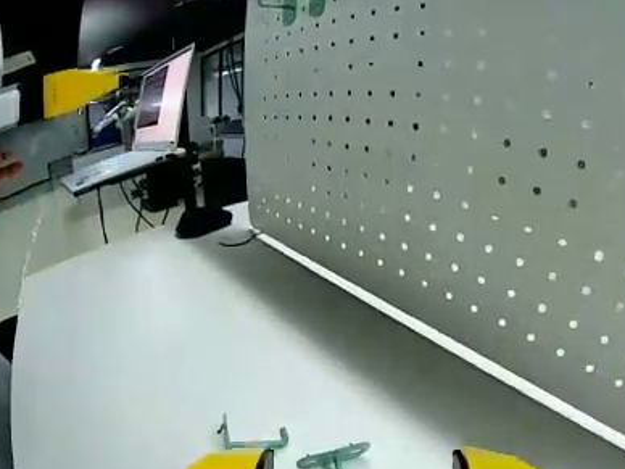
Operator: For this image, determine the depth of the surface at column 509, row 186. [inches] Format: JSON
Robot: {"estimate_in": 7.8}
Operator: What margin of depth does the surface at column 322, row 252 have over the surface at column 575, row 289 (inches)? Format: JSON
Robot: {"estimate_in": 8.6}
Operator: What depth does the camera see the surface at column 224, row 418 at (inches)? Format: JSON
Robot: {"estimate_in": 7.2}
Operator: Which is further into the scene, the surface at column 86, row 145 or the surface at column 92, row 231? Format: JSON
Robot: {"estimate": "surface at column 86, row 145"}
